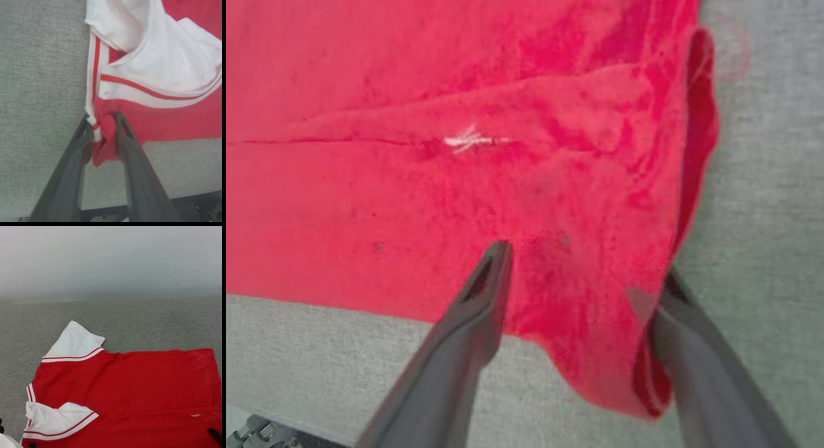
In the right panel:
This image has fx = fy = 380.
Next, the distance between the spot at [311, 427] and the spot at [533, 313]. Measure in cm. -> 13.5 centimetres
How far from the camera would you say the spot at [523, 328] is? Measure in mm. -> 131 millimetres
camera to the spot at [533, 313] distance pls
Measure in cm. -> 12.7 centimetres
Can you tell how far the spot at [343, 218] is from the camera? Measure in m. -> 0.162 metres
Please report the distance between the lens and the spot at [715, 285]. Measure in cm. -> 10.5 centimetres
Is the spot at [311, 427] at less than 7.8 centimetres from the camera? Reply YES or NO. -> NO
